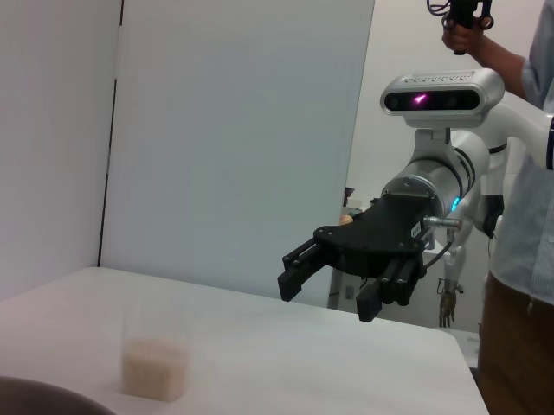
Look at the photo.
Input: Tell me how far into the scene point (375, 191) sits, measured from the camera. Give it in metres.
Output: 2.583
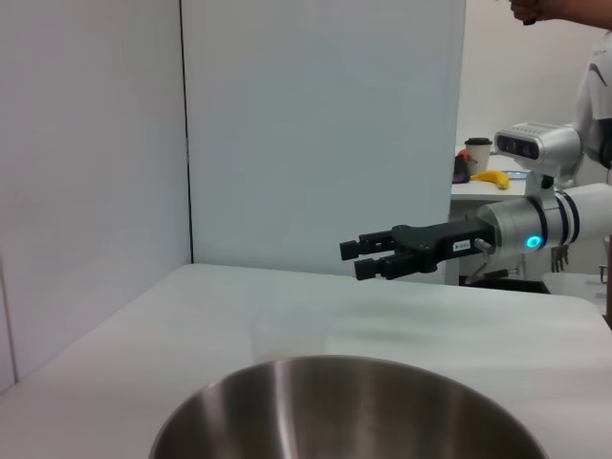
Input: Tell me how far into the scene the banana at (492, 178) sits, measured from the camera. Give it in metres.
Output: 1.896
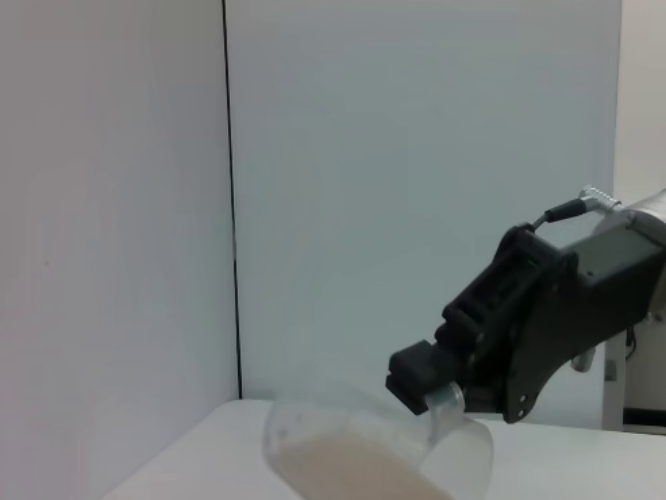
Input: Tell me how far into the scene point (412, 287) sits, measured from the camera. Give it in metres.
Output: 0.858
